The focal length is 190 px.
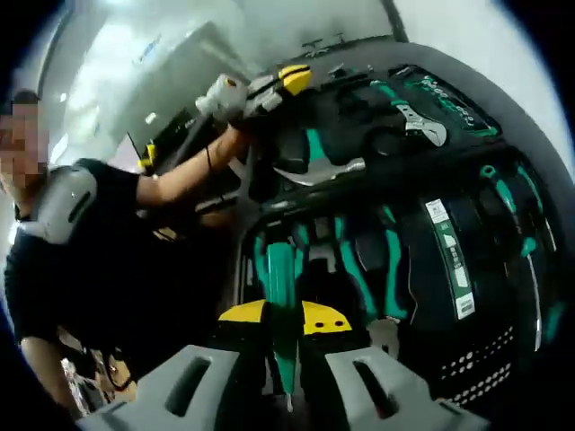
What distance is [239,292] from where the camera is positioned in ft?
0.546

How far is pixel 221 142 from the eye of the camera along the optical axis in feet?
1.206

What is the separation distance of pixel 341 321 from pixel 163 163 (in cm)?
84.0

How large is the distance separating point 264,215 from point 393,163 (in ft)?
0.468

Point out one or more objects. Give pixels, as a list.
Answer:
- open black toolbox (468, 269)

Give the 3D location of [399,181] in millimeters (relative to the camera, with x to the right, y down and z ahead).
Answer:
(104, -30, 150)

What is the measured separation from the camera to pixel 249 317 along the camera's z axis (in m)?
0.085

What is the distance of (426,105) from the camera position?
0.178m

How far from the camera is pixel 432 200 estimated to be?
129 millimetres

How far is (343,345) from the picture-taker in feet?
0.197

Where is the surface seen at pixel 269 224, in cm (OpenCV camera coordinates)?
(-1.6, 1.0, 19.7)

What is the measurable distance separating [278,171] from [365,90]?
212 mm

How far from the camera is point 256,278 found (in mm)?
170

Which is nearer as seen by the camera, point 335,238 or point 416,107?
point 335,238

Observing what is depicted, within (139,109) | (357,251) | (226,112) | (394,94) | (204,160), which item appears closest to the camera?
(357,251)

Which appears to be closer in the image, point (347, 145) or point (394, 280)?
point (394, 280)

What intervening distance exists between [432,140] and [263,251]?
220 mm

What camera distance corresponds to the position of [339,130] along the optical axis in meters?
0.222
